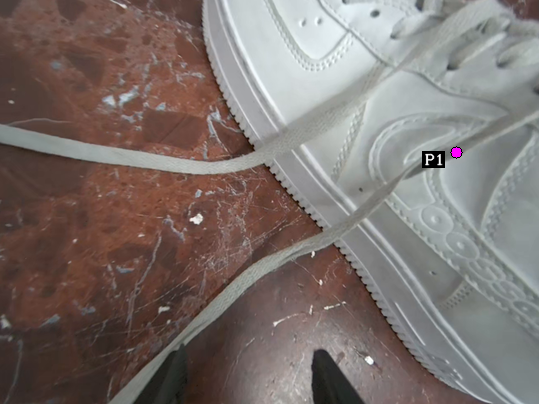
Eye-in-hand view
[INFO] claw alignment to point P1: 7.2 centimeters right, 6.0 centimeters up
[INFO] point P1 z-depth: 9.6 centimeters
